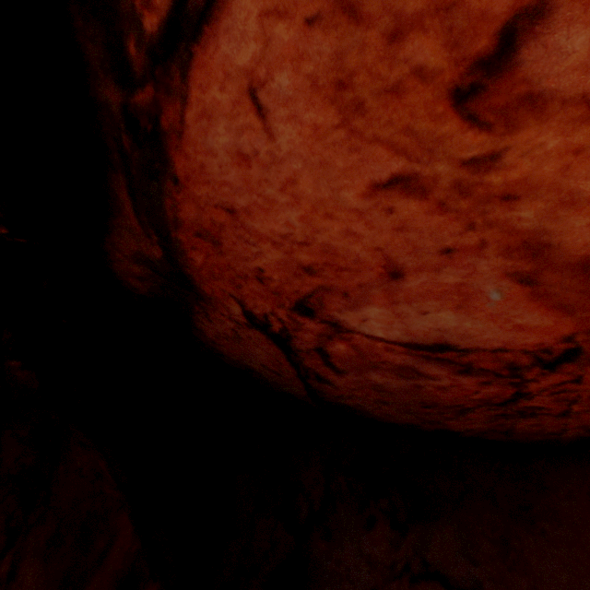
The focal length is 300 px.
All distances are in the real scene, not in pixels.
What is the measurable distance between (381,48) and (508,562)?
5572 millimetres

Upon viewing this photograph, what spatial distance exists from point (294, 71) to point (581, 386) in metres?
4.39

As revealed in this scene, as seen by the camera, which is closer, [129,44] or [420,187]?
[420,187]

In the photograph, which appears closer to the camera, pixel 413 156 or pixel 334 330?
pixel 413 156

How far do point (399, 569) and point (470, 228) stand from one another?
440 cm

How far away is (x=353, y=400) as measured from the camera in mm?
4984

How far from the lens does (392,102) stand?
2508 mm

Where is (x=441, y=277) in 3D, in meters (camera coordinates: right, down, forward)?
(1.56, -0.18, 3.15)

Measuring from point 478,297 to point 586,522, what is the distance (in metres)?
3.09

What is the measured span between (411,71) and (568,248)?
200cm

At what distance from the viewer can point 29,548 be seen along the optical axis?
308 centimetres

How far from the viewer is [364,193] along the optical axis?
9.85 feet

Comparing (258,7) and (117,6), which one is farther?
(117,6)

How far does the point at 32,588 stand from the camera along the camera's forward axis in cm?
293

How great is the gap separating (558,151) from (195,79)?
3.39m

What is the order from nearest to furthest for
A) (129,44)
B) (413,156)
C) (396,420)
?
(413,156), (129,44), (396,420)

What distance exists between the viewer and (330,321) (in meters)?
4.12

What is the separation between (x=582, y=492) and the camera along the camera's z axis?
371 centimetres

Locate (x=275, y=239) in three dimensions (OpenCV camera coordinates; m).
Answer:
(-0.25, -0.71, 3.77)

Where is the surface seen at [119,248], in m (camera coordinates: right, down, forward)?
(-3.36, -0.89, 5.64)

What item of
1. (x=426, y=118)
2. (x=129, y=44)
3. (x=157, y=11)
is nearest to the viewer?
(x=426, y=118)

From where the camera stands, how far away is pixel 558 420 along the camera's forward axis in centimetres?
375

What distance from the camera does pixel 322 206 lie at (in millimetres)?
3270
